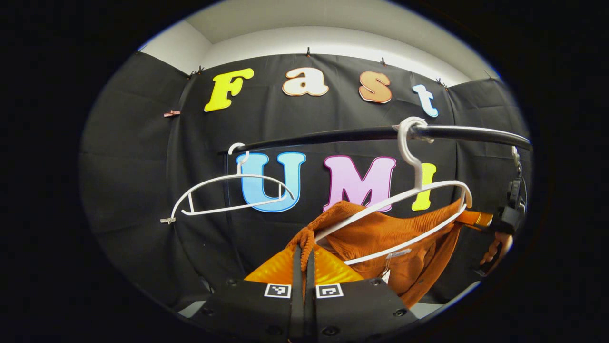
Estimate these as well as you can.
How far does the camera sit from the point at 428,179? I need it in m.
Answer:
Estimated at 0.626 m.
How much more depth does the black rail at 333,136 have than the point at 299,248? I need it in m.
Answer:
It's 0.072 m farther away.
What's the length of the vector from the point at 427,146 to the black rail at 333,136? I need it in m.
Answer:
Just about 0.788 m.
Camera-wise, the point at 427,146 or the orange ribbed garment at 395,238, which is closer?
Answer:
Closer: the orange ribbed garment at 395,238
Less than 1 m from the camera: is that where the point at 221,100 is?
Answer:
yes
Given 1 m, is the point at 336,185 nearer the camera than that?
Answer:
yes
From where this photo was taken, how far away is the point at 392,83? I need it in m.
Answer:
It's 0.619 m away.
